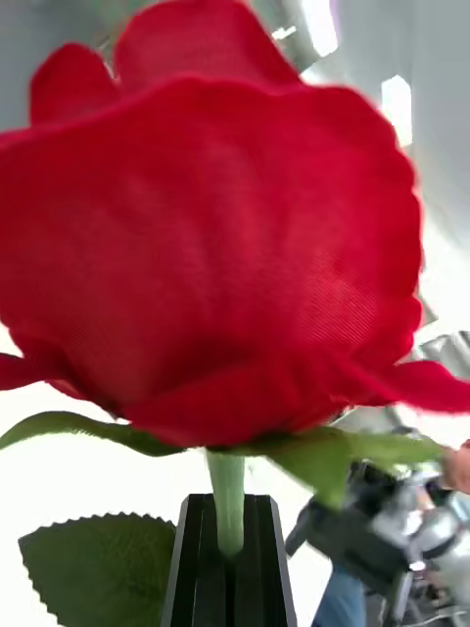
So how far away from us is point (353, 515) in this picture? 15.9 in
How much distance separates the camera from point (82, 458)? 20.5 in
camera to point (29, 481) distance pls 17.4 in
Which is closer: point (396, 592), point (30, 472)? point (396, 592)
